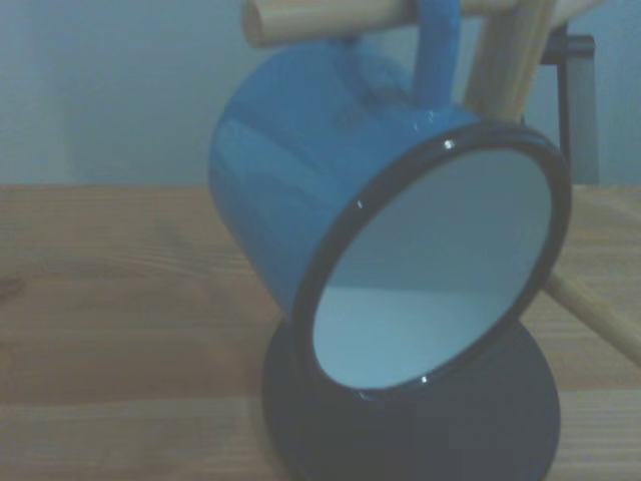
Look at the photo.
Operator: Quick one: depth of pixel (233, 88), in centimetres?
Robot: about 72.9 centimetres
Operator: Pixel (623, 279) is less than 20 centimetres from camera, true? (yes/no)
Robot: no
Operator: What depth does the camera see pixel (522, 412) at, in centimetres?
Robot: about 32.9 centimetres
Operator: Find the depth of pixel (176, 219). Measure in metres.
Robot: about 0.423 metres
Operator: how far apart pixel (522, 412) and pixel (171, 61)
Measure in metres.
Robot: about 0.547 metres
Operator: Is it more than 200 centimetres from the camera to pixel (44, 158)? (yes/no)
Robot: no
